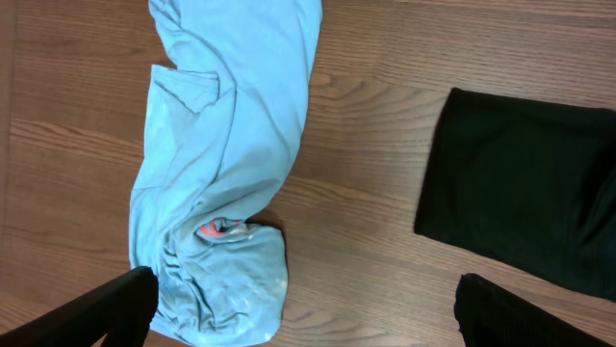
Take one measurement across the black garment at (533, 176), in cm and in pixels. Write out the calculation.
Real size ~ 17.0 cm
Endpoints: (514, 265), (550, 103)
Apparent size = sqrt((550 - 514)**2 + (265 - 103)**2) = 166 px
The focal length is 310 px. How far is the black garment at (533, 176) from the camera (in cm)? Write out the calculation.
Depth = focal length * real size / apparent size = 310 * 17.0 / 166 = 31.7 cm
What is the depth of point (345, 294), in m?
0.379
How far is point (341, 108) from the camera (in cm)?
36.2
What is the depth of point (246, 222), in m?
0.397
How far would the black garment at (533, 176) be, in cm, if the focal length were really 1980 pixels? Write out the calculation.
Depth = focal length * real size / apparent size = 1980 * 17.0 / 166 = 202.8 cm
